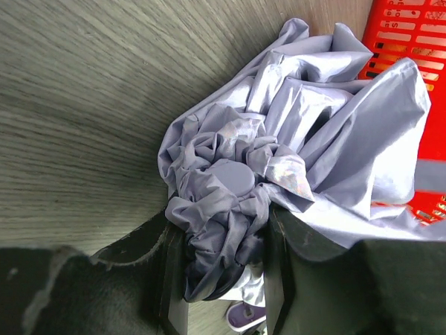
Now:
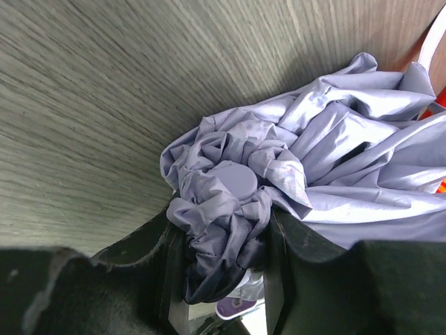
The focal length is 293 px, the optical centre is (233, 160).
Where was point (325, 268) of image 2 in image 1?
on the gripper
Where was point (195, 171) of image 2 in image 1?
moved
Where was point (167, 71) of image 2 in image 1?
[19, 176]
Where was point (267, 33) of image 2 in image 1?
[127, 87]
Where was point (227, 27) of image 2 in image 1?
[71, 103]
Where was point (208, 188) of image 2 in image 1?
moved
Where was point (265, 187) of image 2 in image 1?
moved
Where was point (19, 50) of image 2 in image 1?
out of view
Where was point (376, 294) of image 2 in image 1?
on the gripper
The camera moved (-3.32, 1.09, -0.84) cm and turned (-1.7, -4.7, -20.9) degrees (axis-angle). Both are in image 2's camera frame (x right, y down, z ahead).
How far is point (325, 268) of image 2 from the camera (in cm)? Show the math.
Same point in image 1: it moves with the camera, so can't triangulate
Estimated depth ≈ 4.5 cm
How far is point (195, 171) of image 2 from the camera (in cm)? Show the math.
Same point in image 1: it moved, so can't triangulate
Estimated depth ≈ 10.9 cm
